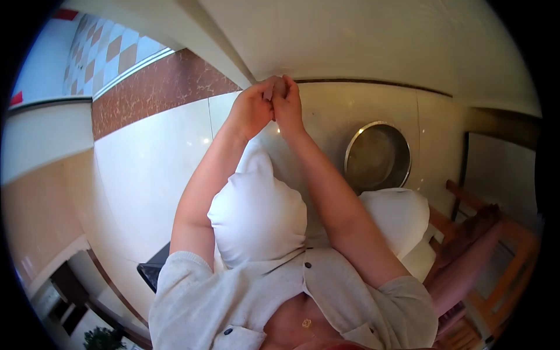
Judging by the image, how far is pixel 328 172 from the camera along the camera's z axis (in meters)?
0.327

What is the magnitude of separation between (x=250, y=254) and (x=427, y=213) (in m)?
0.349

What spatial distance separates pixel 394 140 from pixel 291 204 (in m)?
0.537

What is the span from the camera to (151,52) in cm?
48.0

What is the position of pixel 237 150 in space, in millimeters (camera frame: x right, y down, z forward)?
(-68, -47, 319)

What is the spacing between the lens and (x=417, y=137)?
21.22 inches

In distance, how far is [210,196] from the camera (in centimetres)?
30.5

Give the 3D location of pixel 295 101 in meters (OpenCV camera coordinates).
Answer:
(0.041, -0.153, 0.343)

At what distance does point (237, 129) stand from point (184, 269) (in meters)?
0.241

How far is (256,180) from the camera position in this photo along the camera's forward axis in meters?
0.245

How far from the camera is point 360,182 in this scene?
58.6cm

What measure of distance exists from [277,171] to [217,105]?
305mm

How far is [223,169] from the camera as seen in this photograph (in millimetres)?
306

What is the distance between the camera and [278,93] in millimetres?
341

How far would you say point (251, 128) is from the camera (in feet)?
1.048

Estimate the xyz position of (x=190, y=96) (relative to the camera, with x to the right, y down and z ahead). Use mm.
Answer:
(-302, -288, 543)

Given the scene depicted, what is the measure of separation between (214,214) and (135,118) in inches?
26.36

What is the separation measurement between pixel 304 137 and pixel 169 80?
0.571m
